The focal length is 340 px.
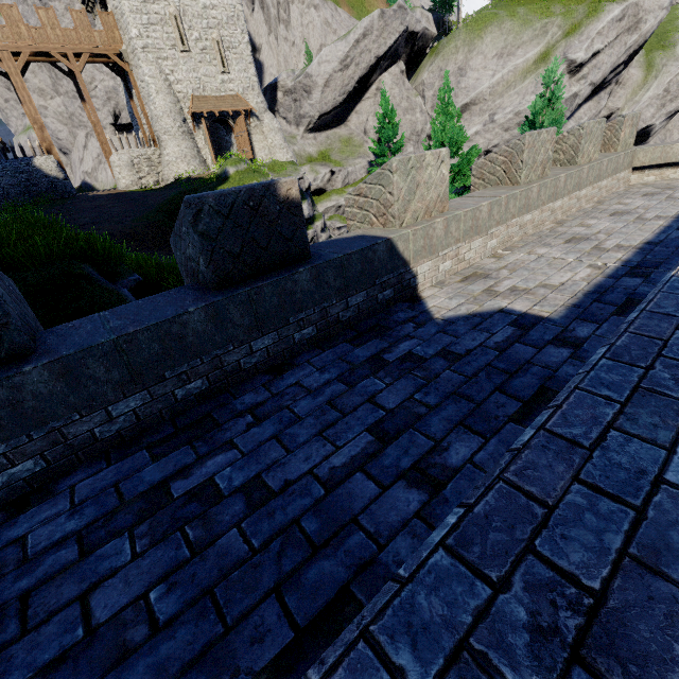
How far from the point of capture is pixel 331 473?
2.73 m

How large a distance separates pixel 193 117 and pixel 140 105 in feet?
16.2

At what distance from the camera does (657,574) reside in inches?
39.7

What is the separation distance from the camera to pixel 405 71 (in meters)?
42.0

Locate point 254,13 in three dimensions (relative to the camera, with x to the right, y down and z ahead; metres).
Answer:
(-12.65, -48.32, 50.28)

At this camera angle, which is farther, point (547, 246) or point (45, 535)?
point (547, 246)

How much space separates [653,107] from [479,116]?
23195mm

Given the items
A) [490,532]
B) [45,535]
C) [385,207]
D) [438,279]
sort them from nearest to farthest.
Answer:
1. [490,532]
2. [45,535]
3. [385,207]
4. [438,279]

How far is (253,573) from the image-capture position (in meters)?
2.13

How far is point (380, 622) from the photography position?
39.2 inches

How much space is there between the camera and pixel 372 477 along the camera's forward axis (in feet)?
8.73

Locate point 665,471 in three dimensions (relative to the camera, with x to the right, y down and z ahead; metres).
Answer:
(1.23, 0.50, 1.28)

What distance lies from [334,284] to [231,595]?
338 centimetres

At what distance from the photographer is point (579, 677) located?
845 mm

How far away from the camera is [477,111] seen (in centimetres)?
3853

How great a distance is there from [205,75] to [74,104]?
125ft

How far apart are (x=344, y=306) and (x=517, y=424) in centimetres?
261

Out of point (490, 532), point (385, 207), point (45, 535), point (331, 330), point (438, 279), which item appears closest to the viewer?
point (490, 532)

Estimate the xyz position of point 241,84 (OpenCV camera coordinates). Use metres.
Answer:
(-8.98, -23.35, 31.06)

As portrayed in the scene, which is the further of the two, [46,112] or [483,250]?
[46,112]

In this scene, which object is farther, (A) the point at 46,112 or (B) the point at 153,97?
(A) the point at 46,112

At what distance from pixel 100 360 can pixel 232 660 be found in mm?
2506

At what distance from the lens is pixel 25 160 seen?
1012 inches
